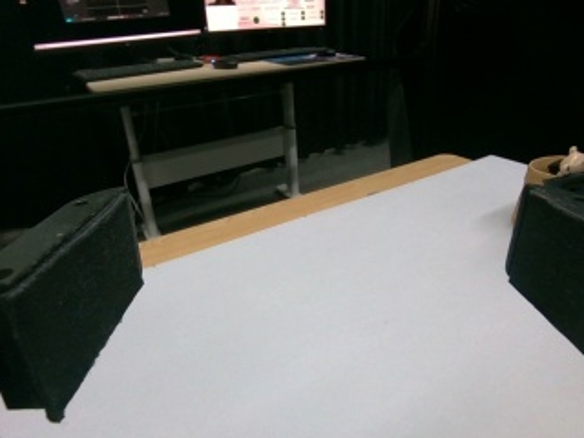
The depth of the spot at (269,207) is 60 centimeters.
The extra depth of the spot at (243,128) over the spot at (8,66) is 69 centimeters.
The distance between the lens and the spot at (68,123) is 162 centimeters.
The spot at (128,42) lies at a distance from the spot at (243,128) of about 86 centimeters.
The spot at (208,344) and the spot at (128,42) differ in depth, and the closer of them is the spot at (208,344).
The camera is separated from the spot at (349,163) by 257 centimeters.
